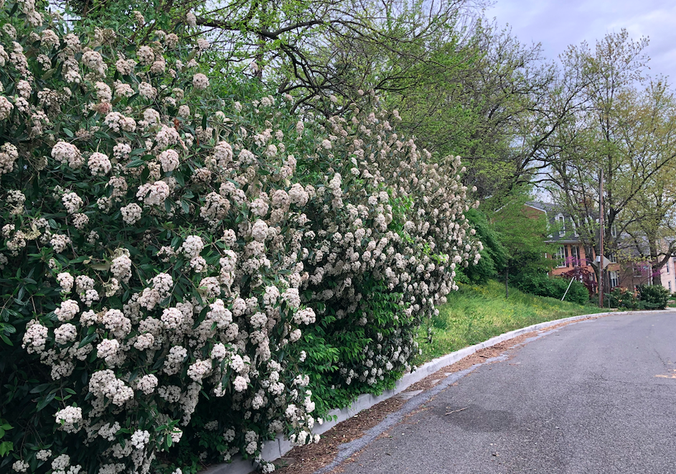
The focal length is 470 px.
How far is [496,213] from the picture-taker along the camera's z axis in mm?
22625

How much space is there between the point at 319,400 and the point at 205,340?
252 cm

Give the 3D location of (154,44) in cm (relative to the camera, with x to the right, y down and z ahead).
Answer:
(-158, -166, 409)

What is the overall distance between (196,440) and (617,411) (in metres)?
5.15

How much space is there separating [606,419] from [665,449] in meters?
1.00

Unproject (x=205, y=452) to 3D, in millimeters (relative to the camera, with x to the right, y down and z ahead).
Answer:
(-1224, 1987, 4383)

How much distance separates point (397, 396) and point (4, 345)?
5.62m

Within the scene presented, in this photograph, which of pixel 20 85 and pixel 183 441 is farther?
pixel 183 441

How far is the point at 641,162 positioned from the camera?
112 feet

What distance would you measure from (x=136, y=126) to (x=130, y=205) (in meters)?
0.64

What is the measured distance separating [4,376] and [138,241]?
3.99 feet

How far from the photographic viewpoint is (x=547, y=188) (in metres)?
31.2

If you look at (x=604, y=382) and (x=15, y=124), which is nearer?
(x=15, y=124)

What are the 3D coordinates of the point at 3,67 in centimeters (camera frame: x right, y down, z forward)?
(-221, -112, 314)

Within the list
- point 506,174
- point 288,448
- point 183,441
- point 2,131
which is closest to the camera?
point 2,131

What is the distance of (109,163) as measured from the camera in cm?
312

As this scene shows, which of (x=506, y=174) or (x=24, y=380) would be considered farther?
(x=506, y=174)

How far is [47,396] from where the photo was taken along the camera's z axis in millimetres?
2971

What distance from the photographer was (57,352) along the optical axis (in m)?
3.01

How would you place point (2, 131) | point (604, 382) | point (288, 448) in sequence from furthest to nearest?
point (604, 382), point (288, 448), point (2, 131)

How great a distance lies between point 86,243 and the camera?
3238mm

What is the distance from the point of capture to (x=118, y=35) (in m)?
4.23

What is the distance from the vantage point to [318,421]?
5.13 metres
